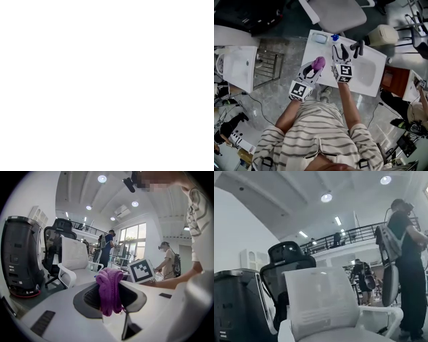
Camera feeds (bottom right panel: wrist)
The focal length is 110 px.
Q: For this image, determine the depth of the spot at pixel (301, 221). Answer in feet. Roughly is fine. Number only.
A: 22
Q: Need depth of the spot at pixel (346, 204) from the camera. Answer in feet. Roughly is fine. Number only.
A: 21
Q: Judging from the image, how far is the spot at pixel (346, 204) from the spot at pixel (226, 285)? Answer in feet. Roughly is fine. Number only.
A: 23
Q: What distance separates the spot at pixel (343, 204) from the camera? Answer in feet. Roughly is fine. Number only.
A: 21
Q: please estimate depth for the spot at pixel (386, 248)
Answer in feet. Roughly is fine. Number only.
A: 4
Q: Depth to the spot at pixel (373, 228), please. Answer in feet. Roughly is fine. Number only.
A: 19
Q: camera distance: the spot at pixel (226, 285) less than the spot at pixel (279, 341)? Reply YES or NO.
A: NO
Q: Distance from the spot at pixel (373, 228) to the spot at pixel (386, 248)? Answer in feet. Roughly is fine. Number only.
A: 17
